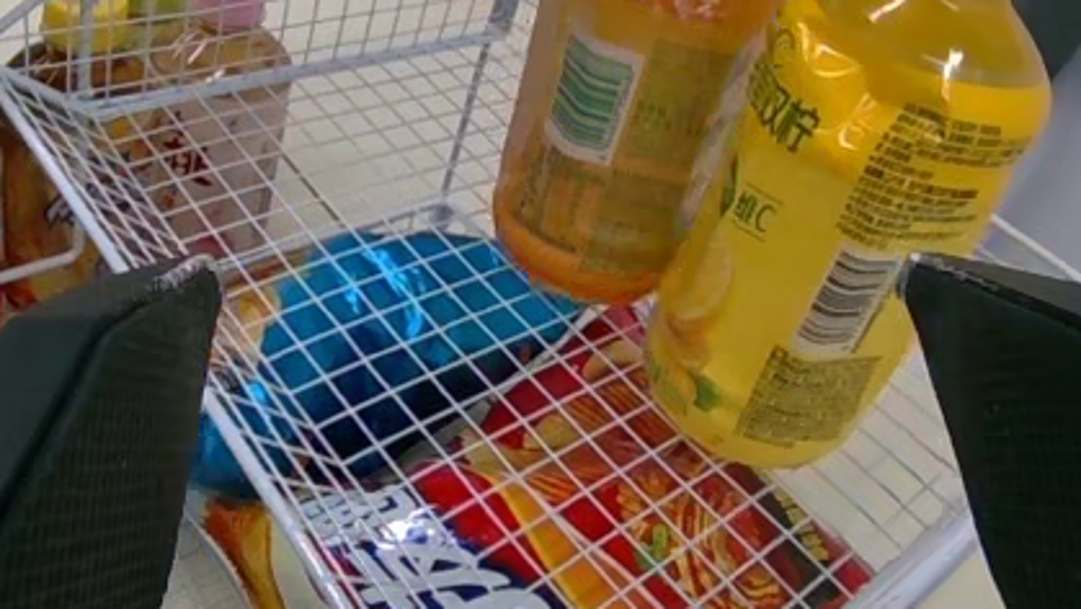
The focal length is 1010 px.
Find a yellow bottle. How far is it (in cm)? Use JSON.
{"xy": [896, 91], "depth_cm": 20.0}
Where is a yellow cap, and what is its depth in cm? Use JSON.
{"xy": [60, 19], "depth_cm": 31.3}
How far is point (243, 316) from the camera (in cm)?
33.9
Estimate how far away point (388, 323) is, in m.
0.35
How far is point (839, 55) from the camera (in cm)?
20.7
